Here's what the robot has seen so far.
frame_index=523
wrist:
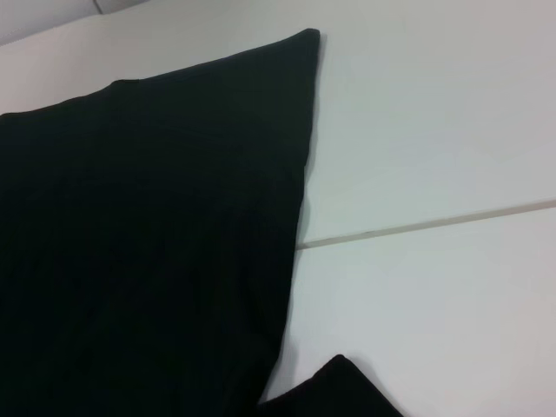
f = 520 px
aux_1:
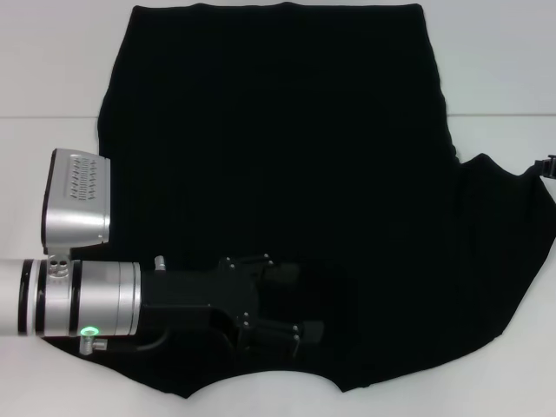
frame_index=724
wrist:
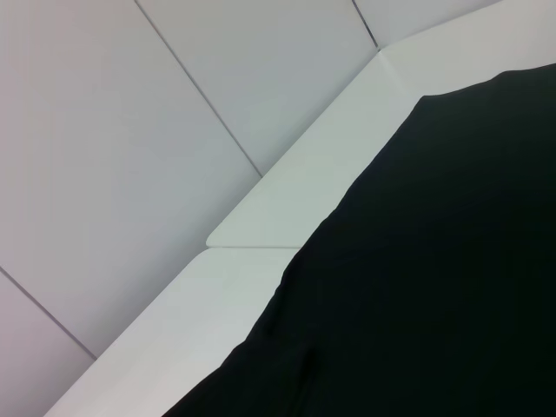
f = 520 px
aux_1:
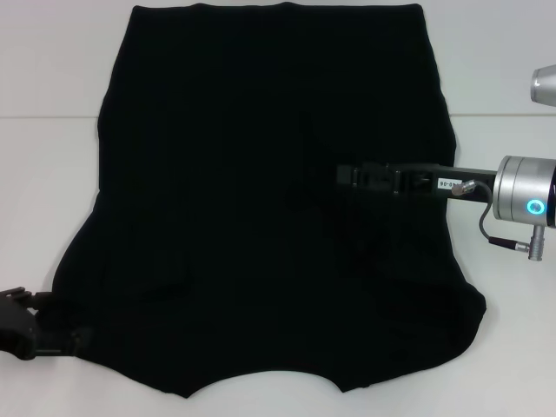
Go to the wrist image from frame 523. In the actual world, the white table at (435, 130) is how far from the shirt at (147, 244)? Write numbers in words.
twenty-three centimetres
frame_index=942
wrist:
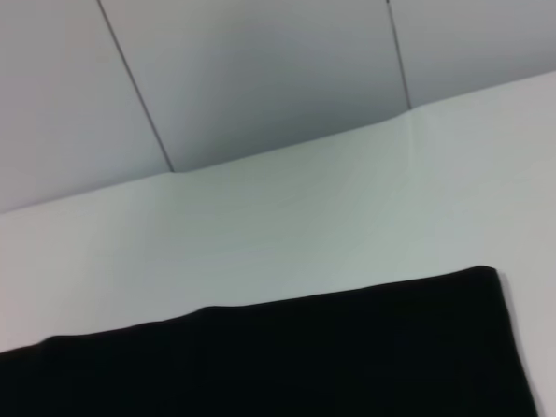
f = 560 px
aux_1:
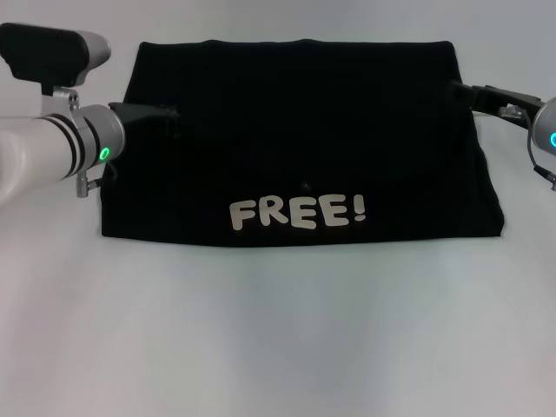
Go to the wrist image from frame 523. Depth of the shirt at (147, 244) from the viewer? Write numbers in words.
thirty-nine centimetres
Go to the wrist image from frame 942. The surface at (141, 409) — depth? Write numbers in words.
forty-two centimetres
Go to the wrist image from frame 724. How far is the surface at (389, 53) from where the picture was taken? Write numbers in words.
one hundred two centimetres
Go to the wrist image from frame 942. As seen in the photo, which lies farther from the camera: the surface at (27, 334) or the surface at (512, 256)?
the surface at (27, 334)
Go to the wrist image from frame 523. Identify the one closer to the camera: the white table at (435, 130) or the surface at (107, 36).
the white table at (435, 130)
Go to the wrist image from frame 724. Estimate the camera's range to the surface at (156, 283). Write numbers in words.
eighty-four centimetres
